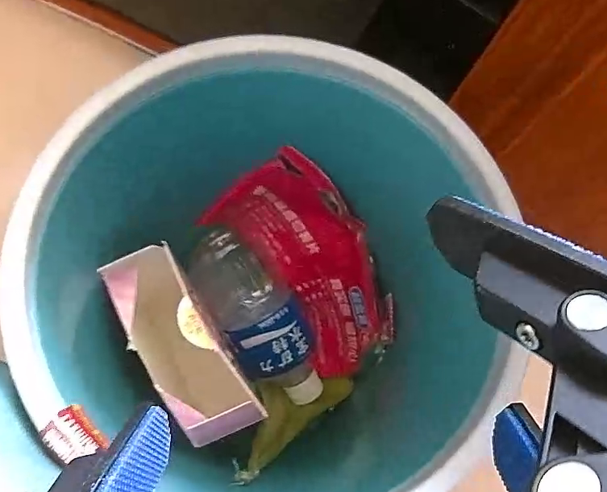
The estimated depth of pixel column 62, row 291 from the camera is 21.7 centimetres.
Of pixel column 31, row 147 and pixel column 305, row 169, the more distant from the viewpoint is pixel column 31, row 147.
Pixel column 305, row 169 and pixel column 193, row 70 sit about 10.9 centimetres from each other.
